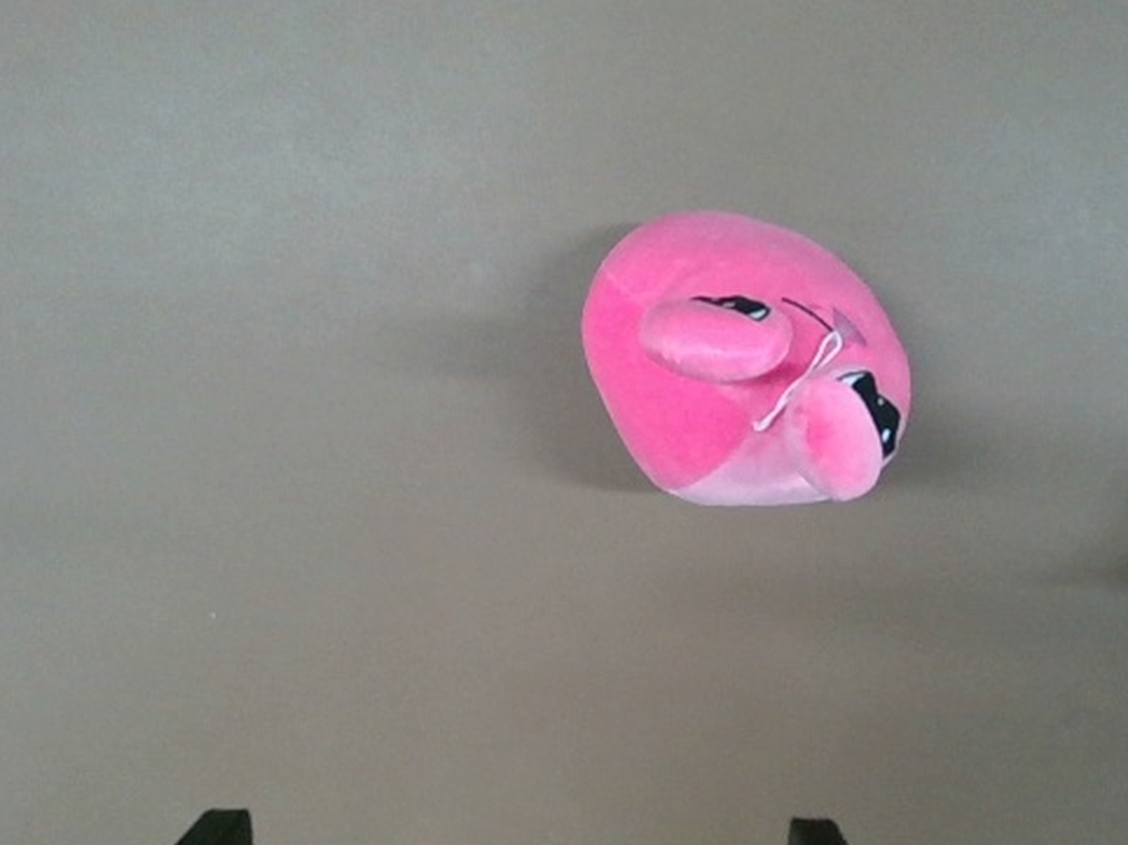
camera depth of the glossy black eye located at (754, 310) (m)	0.37
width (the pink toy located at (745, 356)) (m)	0.16
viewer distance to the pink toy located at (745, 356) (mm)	358
